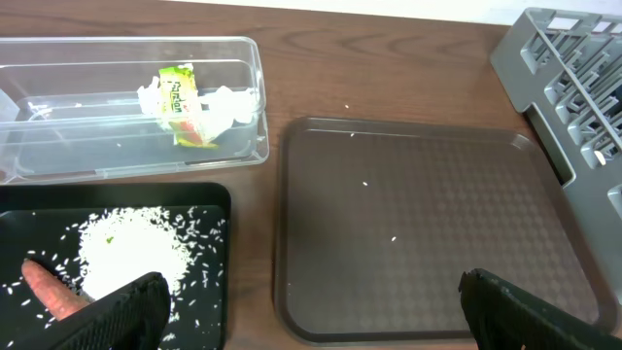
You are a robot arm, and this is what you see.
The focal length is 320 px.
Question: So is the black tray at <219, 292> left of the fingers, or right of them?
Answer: Left!

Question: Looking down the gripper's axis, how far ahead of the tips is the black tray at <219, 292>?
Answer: 18cm ahead.

